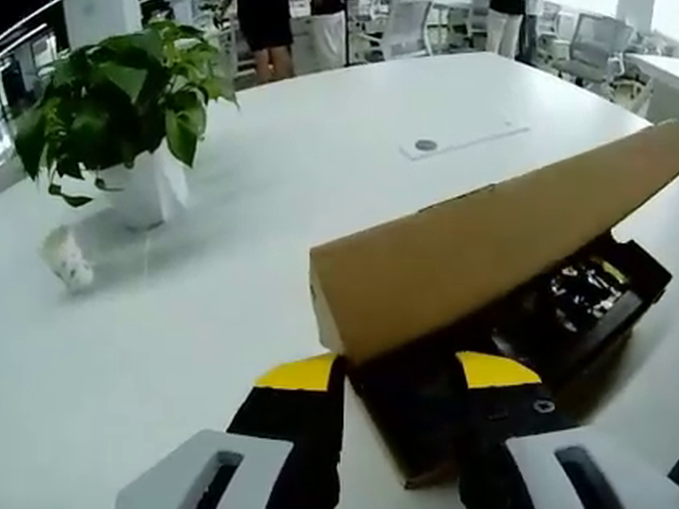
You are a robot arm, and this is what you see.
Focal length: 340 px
Query: What's the camera's distance to the surface at <657, 211>? (Unit: cm) Leave out the unit.
Result: 37.4
Query: Calculate the distance from the surface at <512, 41> to the surface at <307, 206>. (Unit: cm) Leave out the unit.
Result: 368.1
Query: What distance is the surface at <600, 285> from the camera at? (Unit: cm) Leave out the unit.
Result: 24.3
Query: The surface at <512, 41> further away than the surface at <307, 206>? (Y/N)
Result: Y
Query: Does the surface at <412, 123> sit beyond the 30 cm mark from the camera? (Y/N)
Result: Y
